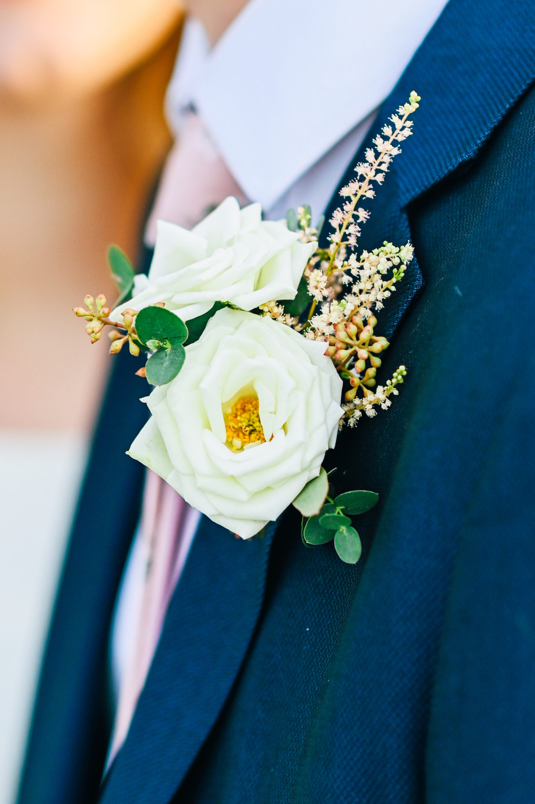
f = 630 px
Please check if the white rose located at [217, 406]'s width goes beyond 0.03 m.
Yes.

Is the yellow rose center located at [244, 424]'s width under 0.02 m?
Yes.

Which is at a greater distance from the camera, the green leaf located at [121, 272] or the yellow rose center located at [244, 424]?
The green leaf.

